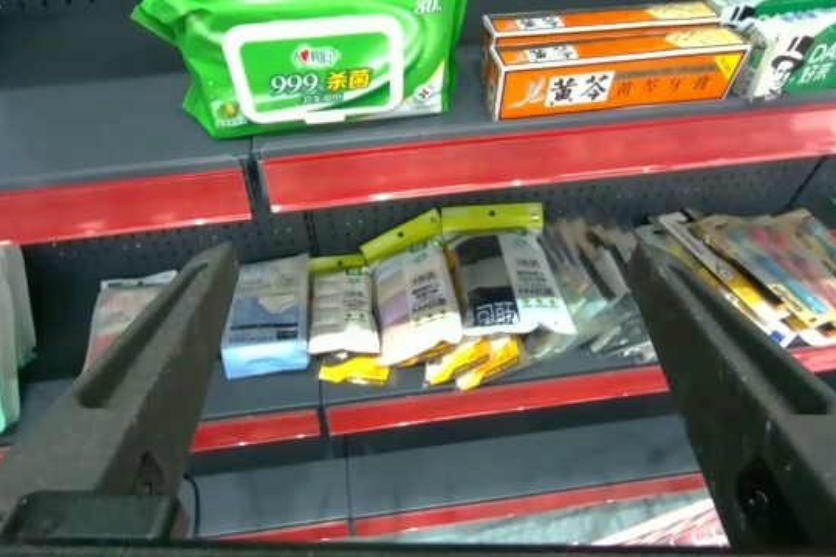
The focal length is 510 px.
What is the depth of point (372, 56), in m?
0.335
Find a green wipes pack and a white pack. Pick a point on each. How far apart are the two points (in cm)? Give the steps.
Green wipes pack: pixel (298, 62), depth ~ 33.2 cm
White pack: pixel (342, 324), depth ~ 70.9 cm
Gap across the image ~ 20.5 cm
Depth gap = 70.9 - 33.2 = 37.7 cm
Distance = sqrt(gap across the image**2 + depth gap**2) = sqrt(20.5**2 + 37.7**2) = 42.9 cm
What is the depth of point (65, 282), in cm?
82.7
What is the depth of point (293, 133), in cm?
38.4
